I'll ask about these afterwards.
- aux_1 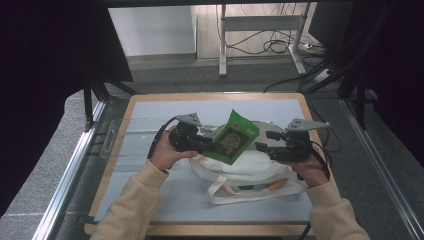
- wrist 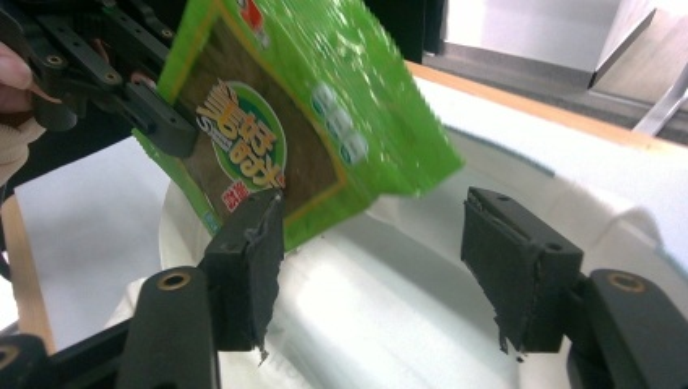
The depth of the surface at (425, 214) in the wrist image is 26.4 cm.
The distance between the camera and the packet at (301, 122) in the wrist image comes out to 13.5 cm.
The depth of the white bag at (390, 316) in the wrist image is 26.2 cm.
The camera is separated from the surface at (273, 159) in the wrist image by 15.4 cm.
